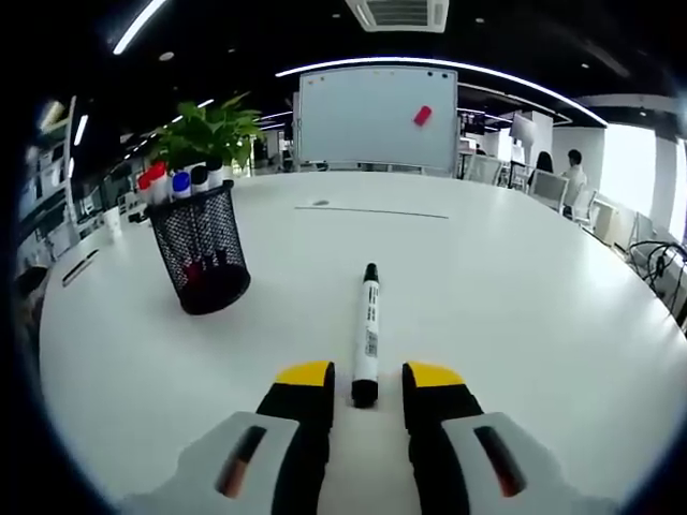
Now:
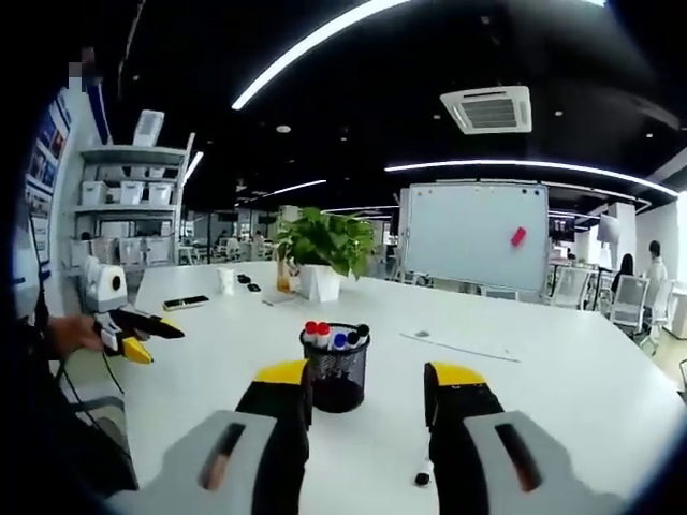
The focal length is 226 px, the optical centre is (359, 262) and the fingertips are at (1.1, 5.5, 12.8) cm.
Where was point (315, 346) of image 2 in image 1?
[154, 207]
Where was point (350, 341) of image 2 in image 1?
[195, 180]
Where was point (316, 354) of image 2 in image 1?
[160, 221]
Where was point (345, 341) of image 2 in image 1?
[187, 182]
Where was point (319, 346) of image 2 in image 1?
[158, 203]
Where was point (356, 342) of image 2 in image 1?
[206, 181]
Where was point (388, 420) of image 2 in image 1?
[288, 301]
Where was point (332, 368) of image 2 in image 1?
[195, 244]
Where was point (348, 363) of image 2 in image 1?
[212, 228]
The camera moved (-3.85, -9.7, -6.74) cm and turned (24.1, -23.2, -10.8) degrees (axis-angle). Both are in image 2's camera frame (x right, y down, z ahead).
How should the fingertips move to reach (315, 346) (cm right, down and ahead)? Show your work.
Same point in image 1: (154, 207)
Lens distortion: too large to triangulate
Depth by eye ≈ 23.9 cm
Right of the camera ≈ -5.0 cm
Down from the camera ≈ 9.4 cm
From the fingertips = (right, down, depth) - fingertips = (-5.0, 9.4, 23.9) - (1.1, 5.5, 12.8) = (-6.1, 3.9, 11.1) cm
Between the fingers? no
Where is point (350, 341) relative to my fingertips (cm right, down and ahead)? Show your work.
Same point in image 1: (195, 180)
Lens distortion: too large to triangulate
Depth by eye ≈ 23.7 cm
Right of the camera ≈ -1.0 cm
Down from the camera ≈ 8.7 cm
From the fingertips = (right, down, depth) - fingertips = (-1.0, 8.7, 23.7) - (1.1, 5.5, 12.8) = (-2.1, 3.2, 10.9) cm
Between the fingers? no
